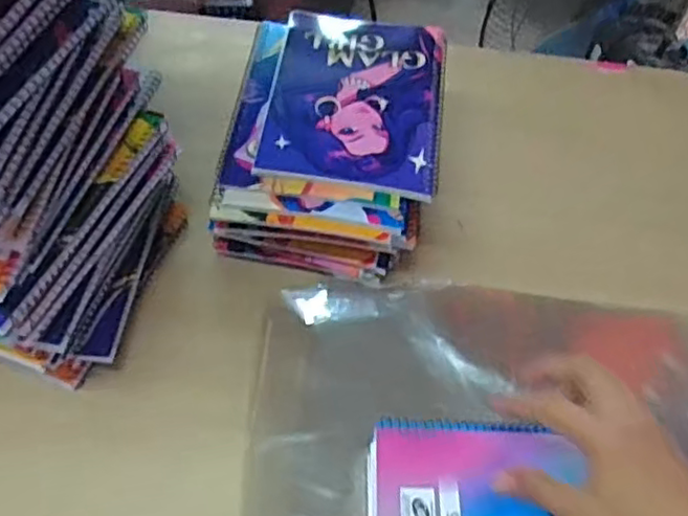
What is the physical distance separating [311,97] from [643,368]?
0.370 metres

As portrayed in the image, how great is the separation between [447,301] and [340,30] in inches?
10.97

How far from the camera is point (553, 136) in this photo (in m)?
0.825

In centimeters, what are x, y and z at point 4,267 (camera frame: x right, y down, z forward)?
(-20.3, 0.6, 40.4)

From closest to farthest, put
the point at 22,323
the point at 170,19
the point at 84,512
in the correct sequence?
the point at 22,323 < the point at 84,512 < the point at 170,19

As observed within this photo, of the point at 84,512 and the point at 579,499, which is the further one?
the point at 84,512

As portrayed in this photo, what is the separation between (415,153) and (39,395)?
36.5 centimetres

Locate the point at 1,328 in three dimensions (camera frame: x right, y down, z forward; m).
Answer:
(-0.215, 0.044, 0.423)

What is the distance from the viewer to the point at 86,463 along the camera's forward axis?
20.61 inches

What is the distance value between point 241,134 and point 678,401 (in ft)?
1.419

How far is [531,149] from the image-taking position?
826 millimetres

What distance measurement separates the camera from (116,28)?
0.486m

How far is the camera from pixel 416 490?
468 millimetres

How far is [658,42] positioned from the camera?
979 mm

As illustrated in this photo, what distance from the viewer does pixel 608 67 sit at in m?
0.817

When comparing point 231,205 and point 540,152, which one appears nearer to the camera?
point 231,205

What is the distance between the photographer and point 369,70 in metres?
0.617

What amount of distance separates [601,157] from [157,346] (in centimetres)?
56.0

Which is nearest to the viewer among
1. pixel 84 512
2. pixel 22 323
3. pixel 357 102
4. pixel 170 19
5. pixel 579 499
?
pixel 579 499

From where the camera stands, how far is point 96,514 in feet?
1.661

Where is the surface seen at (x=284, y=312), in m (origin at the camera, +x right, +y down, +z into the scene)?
(-0.053, 0.048, 0.595)

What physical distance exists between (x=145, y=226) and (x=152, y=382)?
0.458 ft

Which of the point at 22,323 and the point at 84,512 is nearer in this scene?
the point at 22,323
